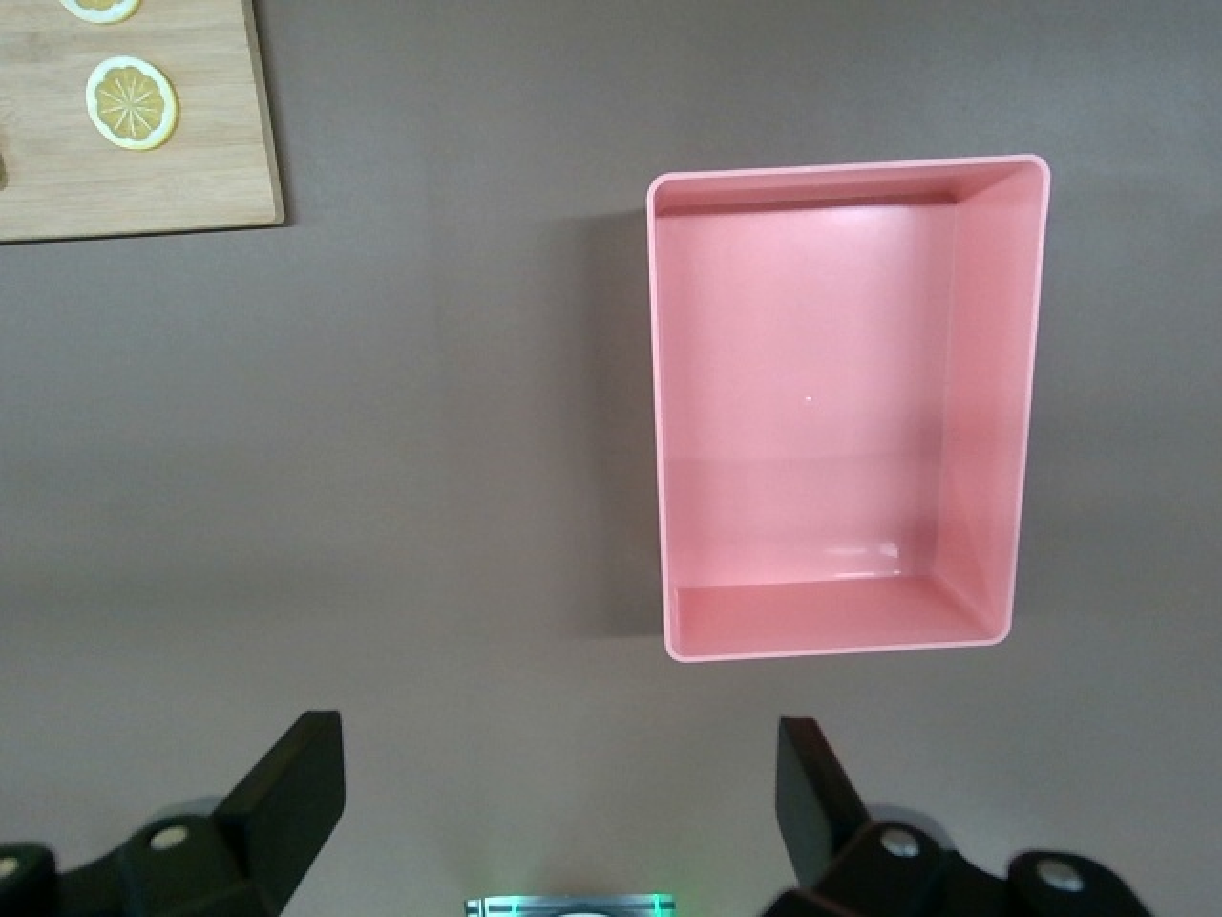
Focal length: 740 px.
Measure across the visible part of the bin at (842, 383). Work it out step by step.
True size ≈ 25.8 cm
Opposite edges: (656, 417), (1030, 401)
Size in the image = √((1030 − 656)² + (417 − 401)²) = 374 px
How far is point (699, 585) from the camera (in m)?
0.610
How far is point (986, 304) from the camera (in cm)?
51.1
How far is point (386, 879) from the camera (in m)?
0.685
